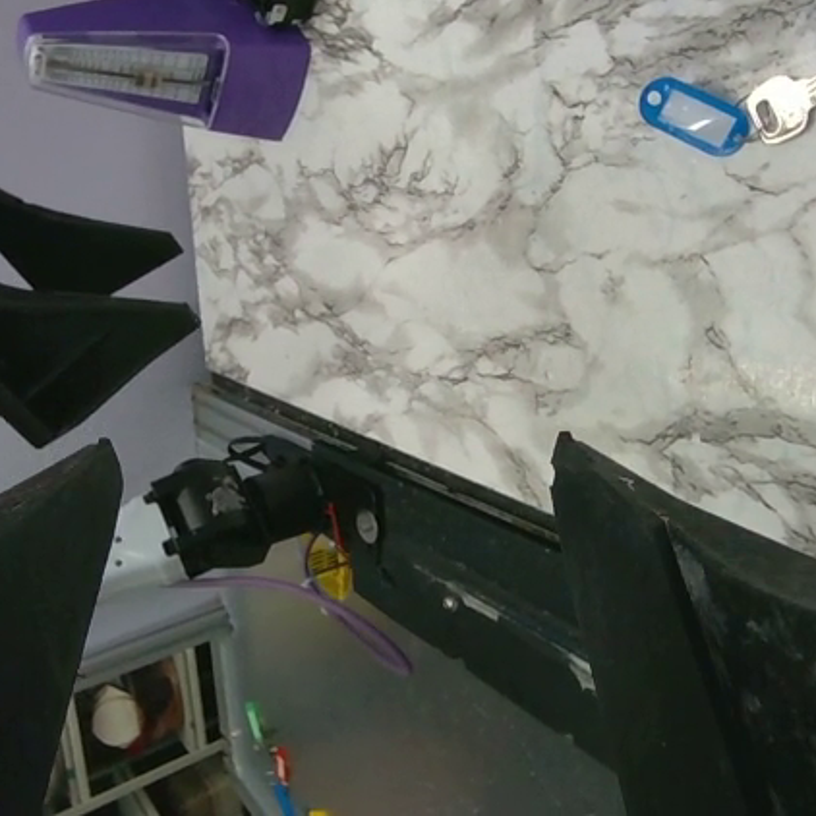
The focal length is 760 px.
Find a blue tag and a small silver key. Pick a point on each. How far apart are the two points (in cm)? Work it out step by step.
Blue tag: at (679, 109), depth ≈ 33.5 cm
Small silver key: at (782, 101), depth ≈ 31.0 cm
Offset across the image ≈ 3.3 cm
Depth offset = 33.5 - 31.0 = 2.5 cm
Distance = sqrt(offset across the image^2 + depth offset^2) = sqrt(3.3^2 + 2.5^2) = 4.1 cm
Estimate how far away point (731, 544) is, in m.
0.090
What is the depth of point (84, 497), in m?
0.130
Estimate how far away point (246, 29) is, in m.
0.577
